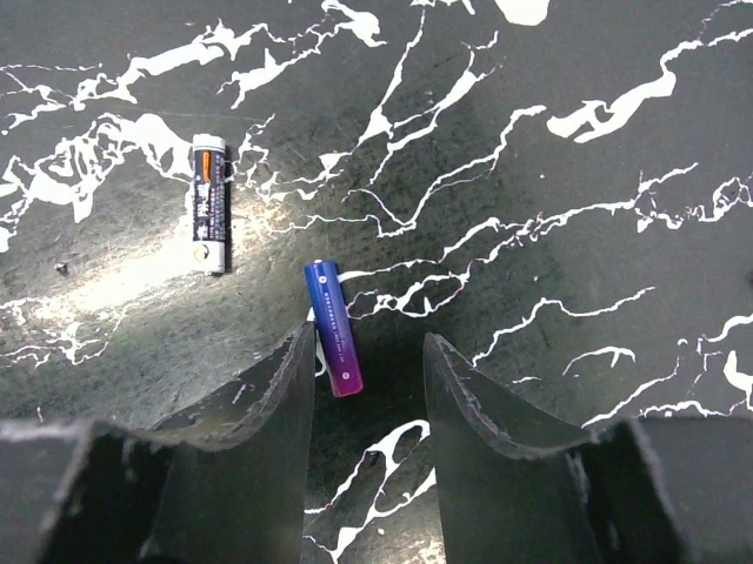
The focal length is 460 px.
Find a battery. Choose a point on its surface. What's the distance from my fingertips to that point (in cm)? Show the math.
Where the fingertips would meet: pixel (375, 347), depth ≈ 14.9 cm
Battery: pixel (207, 185), depth ≈ 14.1 cm
Ahead = object depth − fingertip depth = 14.1 − 14.9 = -0.8 cm
Right of the fingertips ≈ -5.1 cm
Down from the fingertips ≈ -5.1 cm
Total distance = √(ahead² + right² + down²) = √((-0.8)² + (-5.1)² + (-5.1)²) = 7.3 cm
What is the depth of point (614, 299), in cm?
16.4
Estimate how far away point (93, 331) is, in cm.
14.6
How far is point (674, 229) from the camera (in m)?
0.17
